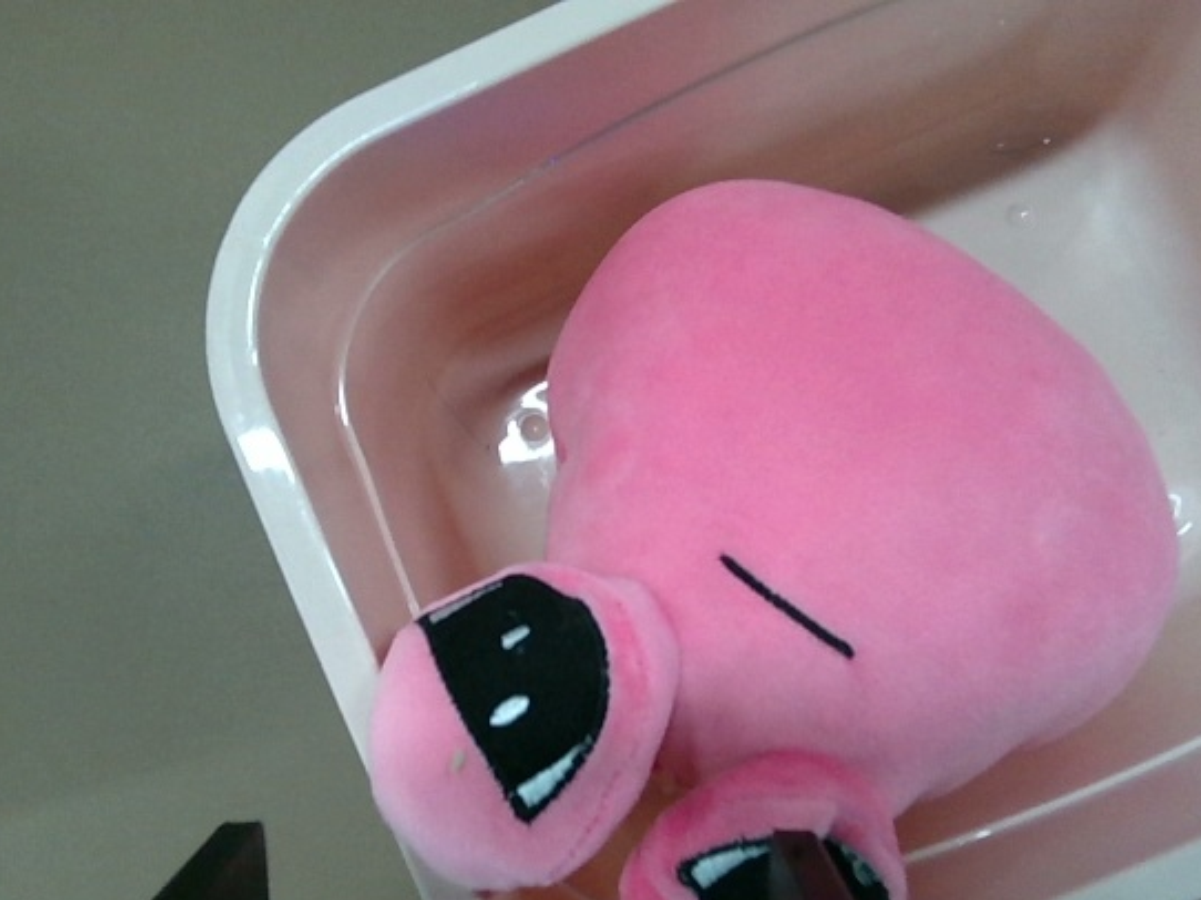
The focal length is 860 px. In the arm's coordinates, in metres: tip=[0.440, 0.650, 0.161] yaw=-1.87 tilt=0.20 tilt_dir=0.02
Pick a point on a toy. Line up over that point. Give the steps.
Toy: pixel (860, 555)
Spot straight below the gripper: (527, 847)
Gap right in the picture ~ 0.071 m
Gap up in the picture ~ 0.056 m
Picture right, in the arm's axes = (cos(yaw), sin(yaw)) = (cos(-1.87), sin(-1.87)) = (-0.295, -0.956)
Picture up, in the arm's axes = (-sin(yaw), cos(yaw)) = (0.956, -0.295)
Move = gap right * picture right + gap up * picture up = 0.071 * (-0.295, -0.956) + 0.056 * (0.956, -0.295) = (0.033, -0.084) m
Goal = tip + move = (0.440, 0.650) + (0.033, -0.084) = (0.473, 0.566) m
Length of the move = sqrt(0.033**2 + (-0.084)**2) = 0.090 m
Lined up already (within 0.02 m)? 0.090 >= 0.02, so no
